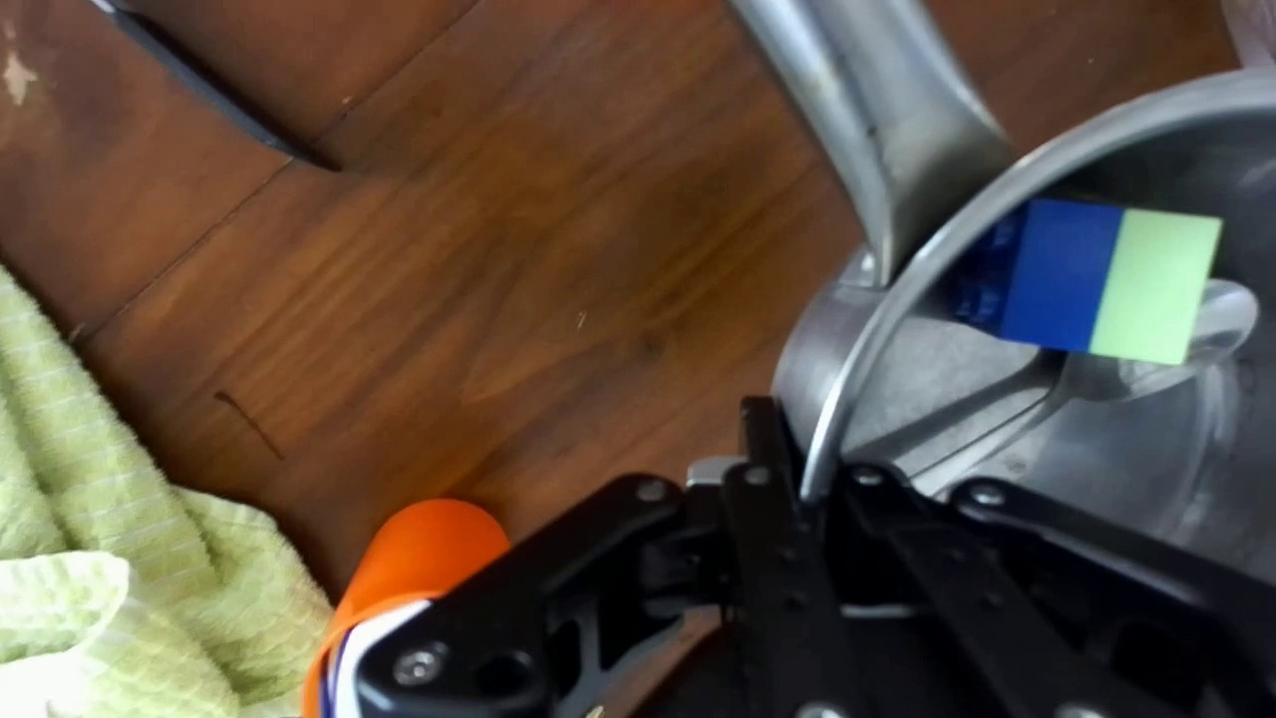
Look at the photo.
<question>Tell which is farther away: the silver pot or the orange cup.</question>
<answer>The orange cup</answer>
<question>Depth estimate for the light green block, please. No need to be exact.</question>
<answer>13 centimeters</answer>
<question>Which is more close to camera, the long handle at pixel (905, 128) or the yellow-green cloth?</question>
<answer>The long handle</answer>
